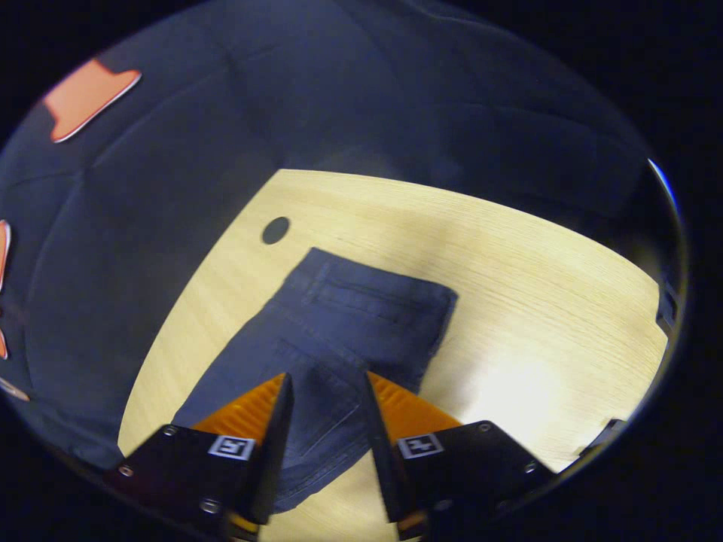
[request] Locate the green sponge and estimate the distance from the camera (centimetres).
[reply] I can't tell, because I don't see any green sponge.
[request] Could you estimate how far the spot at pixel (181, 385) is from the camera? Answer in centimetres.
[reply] ~25.6 cm
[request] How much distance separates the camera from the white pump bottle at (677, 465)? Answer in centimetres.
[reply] I can't see the white pump bottle here.
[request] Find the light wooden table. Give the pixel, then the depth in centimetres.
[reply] (515, 301), 19.6 cm
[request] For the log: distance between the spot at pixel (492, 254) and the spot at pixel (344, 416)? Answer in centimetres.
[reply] ~22.6 cm
